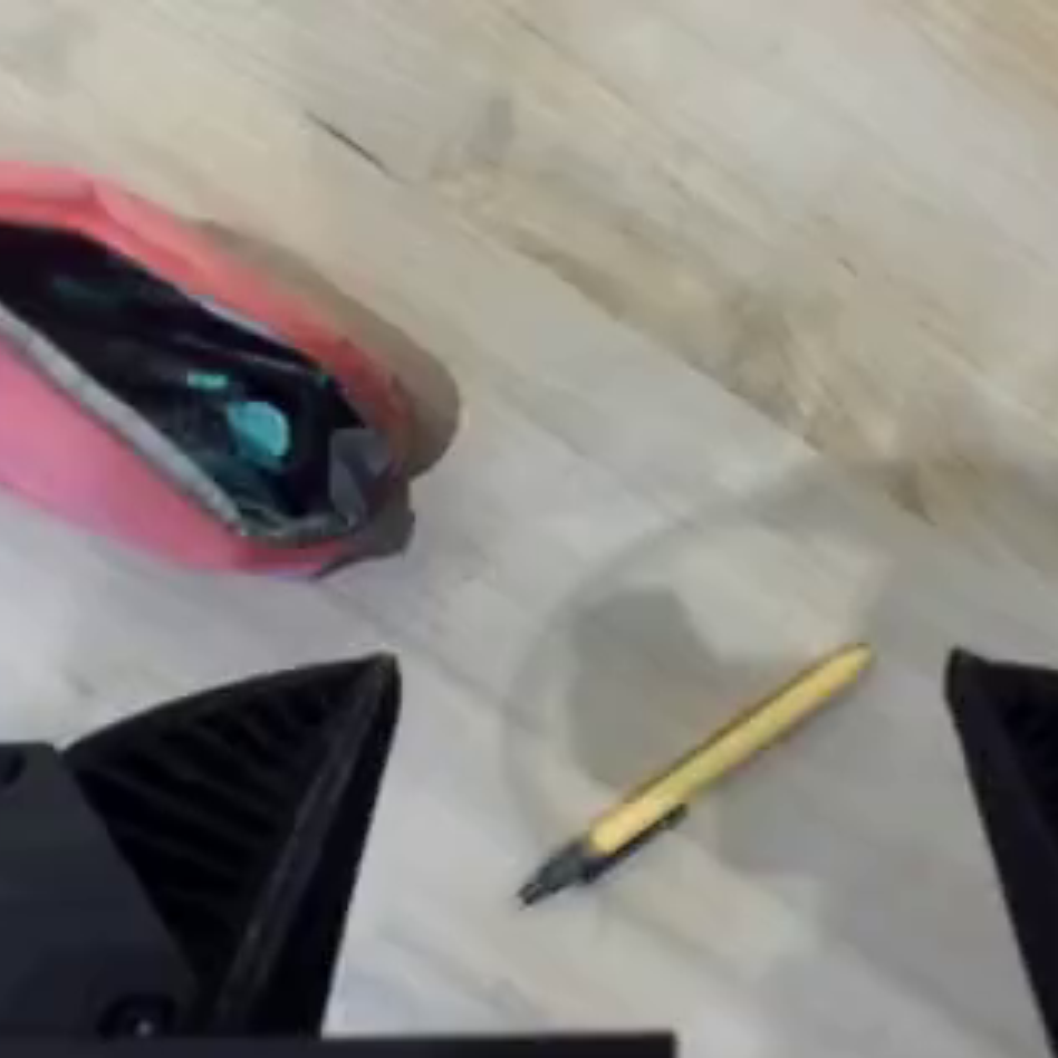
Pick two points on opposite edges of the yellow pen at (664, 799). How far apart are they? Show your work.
True size ≈ 15.0 cm
Edges: (523, 903), (869, 649)
Apparent size = √((869 − 523)² + (903 − 649)²) = 429 px
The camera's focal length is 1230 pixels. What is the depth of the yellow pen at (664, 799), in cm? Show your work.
Depth = focal length × true size ÷ apparent size = 1230 × 15.0 ÷ 429 = 43.0 cm
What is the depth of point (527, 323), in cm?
42.0
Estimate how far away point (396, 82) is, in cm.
41.5
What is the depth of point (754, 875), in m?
0.431
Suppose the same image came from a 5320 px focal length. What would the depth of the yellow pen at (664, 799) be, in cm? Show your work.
Depth = focal length × true size ÷ apparent size = 5320 × 15.0 ÷ 429 = 186.0 cm
